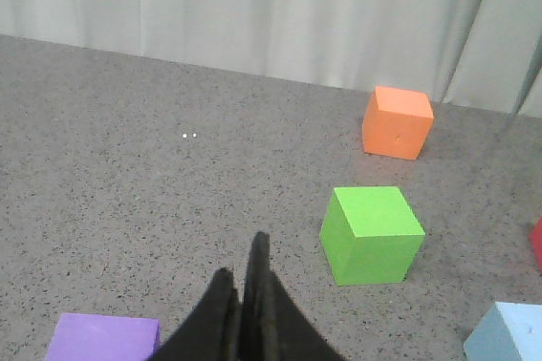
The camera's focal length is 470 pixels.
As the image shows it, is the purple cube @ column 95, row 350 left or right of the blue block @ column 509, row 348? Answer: Left
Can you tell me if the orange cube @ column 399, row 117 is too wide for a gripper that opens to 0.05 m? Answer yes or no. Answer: Yes
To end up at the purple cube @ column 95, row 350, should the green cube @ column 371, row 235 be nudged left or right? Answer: Left
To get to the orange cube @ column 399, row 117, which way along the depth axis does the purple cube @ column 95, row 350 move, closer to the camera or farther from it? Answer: Farther
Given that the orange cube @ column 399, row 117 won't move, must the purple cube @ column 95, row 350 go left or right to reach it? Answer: Right
